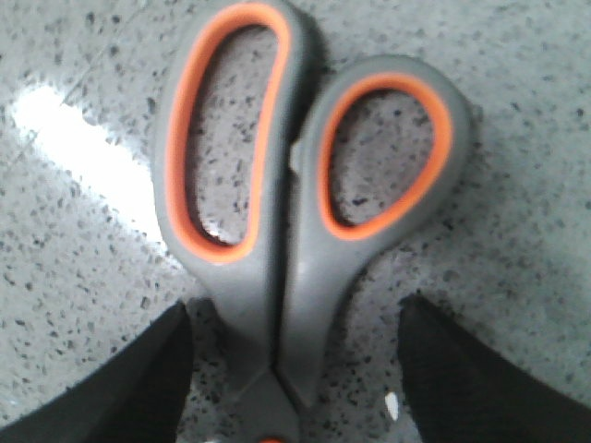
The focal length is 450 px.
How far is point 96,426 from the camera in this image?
0.214 ft

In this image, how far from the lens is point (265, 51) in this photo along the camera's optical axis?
0.12m

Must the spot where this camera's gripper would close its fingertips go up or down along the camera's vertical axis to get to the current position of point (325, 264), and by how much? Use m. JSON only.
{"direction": "up", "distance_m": 0.018}

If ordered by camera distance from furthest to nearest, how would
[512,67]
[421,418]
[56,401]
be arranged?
[512,67] → [421,418] → [56,401]

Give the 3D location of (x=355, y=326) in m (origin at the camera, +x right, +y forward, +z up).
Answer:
(0.016, 0.128, -0.032)

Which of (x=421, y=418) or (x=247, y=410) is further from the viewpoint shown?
(x=247, y=410)

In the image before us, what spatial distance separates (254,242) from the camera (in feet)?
0.38

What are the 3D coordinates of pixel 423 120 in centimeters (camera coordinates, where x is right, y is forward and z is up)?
(3.4, 12.3, 2.5)

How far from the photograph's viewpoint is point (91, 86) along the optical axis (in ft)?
0.41

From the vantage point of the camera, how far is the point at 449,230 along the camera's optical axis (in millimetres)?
126

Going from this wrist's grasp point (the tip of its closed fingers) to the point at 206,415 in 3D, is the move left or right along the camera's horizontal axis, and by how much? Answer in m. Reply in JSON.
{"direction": "left", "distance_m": 0.027}

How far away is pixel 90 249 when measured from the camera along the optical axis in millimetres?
127

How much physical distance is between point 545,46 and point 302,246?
8.5cm

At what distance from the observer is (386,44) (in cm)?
12.2

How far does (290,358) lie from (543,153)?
0.09 metres

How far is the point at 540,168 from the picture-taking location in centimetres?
12.4

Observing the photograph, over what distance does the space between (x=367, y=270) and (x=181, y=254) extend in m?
0.05

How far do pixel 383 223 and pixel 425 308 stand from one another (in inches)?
0.91

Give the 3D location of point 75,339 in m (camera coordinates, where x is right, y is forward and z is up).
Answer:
(-0.063, 0.129, -0.036)

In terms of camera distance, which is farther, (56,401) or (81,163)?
(81,163)

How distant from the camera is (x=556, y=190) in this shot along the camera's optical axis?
0.409 feet

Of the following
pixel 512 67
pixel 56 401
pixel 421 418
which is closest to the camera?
pixel 56 401

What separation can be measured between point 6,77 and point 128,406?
10.1 centimetres

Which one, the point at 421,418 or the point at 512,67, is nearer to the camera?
the point at 421,418

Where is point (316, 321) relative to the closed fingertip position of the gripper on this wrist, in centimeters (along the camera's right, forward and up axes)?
(0.4, 0.1, 0.3)

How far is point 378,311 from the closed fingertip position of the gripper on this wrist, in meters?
0.02
